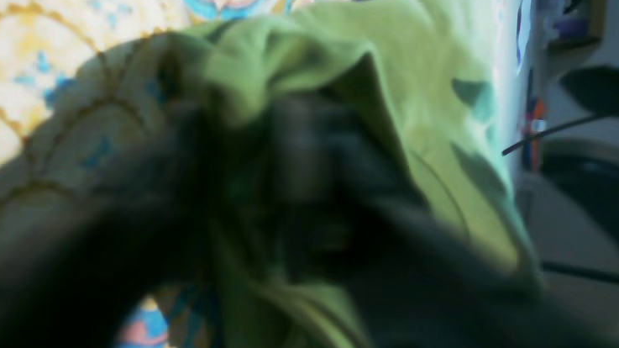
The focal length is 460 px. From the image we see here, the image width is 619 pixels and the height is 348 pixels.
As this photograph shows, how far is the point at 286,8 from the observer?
18.5 cm

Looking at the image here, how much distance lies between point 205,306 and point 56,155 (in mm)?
78

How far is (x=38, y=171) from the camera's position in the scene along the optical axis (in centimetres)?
9.9

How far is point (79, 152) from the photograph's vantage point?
10.8 cm

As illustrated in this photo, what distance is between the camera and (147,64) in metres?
0.12

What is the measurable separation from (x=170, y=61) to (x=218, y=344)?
0.338ft

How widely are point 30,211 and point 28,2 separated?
0.05 metres

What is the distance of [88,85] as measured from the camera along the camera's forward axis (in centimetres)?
10.8

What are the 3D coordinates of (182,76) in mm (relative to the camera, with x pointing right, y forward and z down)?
(-39, 133, -30)

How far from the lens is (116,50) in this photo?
0.11 m

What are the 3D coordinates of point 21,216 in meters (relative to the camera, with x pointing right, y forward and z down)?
(-0.065, 0.097, 0.010)

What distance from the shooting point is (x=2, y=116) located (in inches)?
3.55

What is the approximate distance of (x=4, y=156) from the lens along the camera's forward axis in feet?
0.30

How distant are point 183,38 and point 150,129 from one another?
0.03 meters

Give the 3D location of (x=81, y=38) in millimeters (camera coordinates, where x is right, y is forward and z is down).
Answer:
(-56, 105, -33)

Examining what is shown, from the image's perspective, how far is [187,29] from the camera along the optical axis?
0.445 feet
